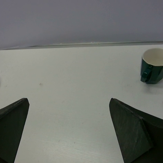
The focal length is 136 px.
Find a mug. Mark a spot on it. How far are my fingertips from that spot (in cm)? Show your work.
Where the fingertips would meet: pixel (68, 100), depth ≈ 14.9 cm
Mug: pixel (155, 65), depth ≈ 39.5 cm
Forward = object depth - fingertip depth = 39.5 - 14.9 = 24.6 cm
Right of the fingertips ≈ 25.7 cm
Down from the fingertips ≈ -6.8 cm
Straight-line distance = √(forward² + right² + down²) = √(24.6² + 25.7² + (-6.8)²) = 36.2 cm
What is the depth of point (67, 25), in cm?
68.1
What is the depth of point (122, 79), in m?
0.524
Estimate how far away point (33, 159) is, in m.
0.423
